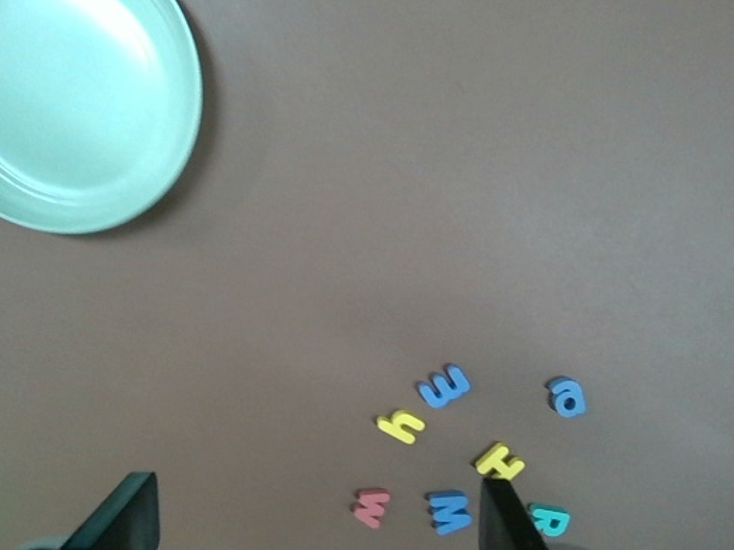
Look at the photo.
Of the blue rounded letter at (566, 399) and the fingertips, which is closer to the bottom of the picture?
The fingertips are closer to the bottom edge than the blue rounded letter at (566, 399).
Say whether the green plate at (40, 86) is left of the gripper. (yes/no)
Yes.
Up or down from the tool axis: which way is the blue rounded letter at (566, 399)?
Move the gripper down.
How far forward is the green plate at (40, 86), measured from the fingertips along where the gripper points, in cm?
Looks like 22.9 cm.
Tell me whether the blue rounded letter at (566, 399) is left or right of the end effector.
Right, judging by the image.
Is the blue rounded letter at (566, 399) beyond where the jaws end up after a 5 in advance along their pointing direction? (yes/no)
Yes.
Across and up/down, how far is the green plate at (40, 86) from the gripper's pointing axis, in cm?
You'd move 20.8 cm left and 18.9 cm up.
